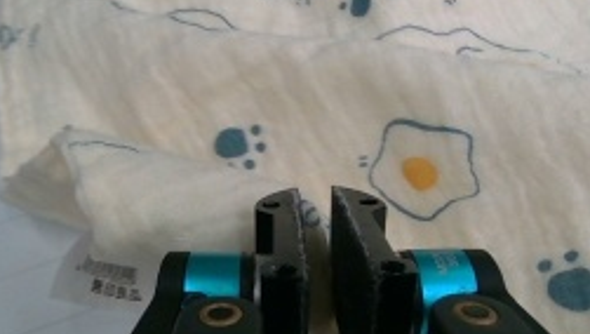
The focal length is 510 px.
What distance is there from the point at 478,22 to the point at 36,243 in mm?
173

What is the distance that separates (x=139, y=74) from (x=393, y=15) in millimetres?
96

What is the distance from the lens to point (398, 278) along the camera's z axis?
7.6 cm

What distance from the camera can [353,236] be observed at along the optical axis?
90 mm

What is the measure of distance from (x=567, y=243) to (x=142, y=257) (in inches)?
3.91

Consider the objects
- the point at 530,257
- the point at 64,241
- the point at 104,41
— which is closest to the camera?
the point at 530,257

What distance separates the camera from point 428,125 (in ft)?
0.47

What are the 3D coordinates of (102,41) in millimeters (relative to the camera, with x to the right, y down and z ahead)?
(-66, -43, 176)

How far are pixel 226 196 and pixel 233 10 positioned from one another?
0.10 meters

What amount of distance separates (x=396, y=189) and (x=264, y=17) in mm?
95

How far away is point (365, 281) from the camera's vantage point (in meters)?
0.08

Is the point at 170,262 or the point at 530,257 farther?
the point at 530,257

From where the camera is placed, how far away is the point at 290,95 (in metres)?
0.16

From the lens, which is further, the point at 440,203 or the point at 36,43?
the point at 36,43

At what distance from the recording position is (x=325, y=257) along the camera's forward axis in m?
0.11

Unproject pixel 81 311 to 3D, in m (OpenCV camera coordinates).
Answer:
(-0.060, 0.040, 0.136)

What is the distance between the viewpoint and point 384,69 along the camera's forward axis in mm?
153

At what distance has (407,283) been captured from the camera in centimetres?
7.6

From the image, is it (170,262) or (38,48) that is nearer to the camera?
(170,262)

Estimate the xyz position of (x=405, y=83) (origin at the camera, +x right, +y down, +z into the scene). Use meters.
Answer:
(0.031, -0.023, 0.150)

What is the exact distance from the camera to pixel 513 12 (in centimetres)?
20.2

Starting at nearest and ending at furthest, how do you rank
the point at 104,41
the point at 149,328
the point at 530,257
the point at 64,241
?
the point at 149,328
the point at 530,257
the point at 64,241
the point at 104,41

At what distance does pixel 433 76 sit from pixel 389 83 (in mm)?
12
